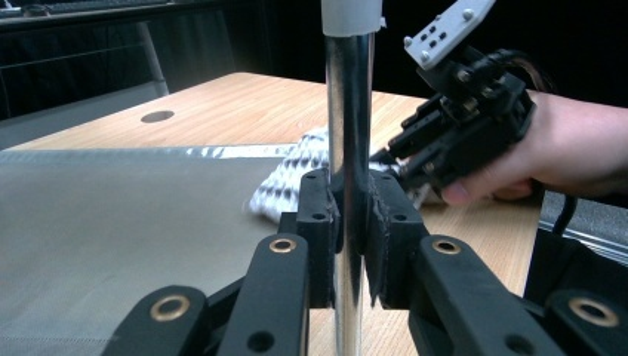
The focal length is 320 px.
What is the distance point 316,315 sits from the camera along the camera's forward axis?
19.7 centimetres

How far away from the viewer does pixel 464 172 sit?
0.22 m

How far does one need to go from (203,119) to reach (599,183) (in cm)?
46.0

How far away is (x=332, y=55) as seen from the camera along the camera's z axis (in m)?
0.08

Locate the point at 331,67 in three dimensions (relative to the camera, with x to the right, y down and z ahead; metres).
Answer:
(0.004, -0.027, 0.077)

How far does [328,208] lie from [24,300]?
0.26 meters

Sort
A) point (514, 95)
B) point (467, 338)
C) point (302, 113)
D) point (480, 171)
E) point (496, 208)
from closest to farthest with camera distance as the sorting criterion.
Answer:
1. point (467, 338)
2. point (514, 95)
3. point (480, 171)
4. point (496, 208)
5. point (302, 113)

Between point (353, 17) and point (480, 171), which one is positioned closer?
point (353, 17)

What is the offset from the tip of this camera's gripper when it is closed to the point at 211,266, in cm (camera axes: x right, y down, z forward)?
(-8.6, 5.7, 12.3)

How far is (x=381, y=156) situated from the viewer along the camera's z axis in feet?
0.89

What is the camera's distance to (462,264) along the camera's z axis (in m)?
0.07

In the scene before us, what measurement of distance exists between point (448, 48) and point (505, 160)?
87mm

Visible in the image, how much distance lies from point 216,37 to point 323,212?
2348 mm

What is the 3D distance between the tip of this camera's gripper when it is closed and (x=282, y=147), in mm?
282

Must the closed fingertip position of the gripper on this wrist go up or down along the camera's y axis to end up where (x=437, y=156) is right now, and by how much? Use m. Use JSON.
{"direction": "up", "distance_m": 0.023}

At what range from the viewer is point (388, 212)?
8.1 centimetres

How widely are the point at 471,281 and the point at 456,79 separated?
163 millimetres

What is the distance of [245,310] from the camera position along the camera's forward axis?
54mm

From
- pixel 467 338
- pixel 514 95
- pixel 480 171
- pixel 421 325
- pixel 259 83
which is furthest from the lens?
pixel 259 83

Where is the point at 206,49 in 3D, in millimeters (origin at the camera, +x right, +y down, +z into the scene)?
(-723, -861, 2142)

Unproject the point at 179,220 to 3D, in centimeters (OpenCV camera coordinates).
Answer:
(-11.9, 3.7, 28.3)

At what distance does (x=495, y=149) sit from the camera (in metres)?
0.21

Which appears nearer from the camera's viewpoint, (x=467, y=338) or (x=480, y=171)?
(x=467, y=338)

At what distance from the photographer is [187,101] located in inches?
22.09

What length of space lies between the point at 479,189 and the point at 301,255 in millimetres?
198

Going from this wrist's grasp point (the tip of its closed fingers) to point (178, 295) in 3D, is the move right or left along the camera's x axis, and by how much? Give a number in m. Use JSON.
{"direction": "left", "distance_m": 0.035}

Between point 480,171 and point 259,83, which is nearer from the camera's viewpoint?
point 480,171
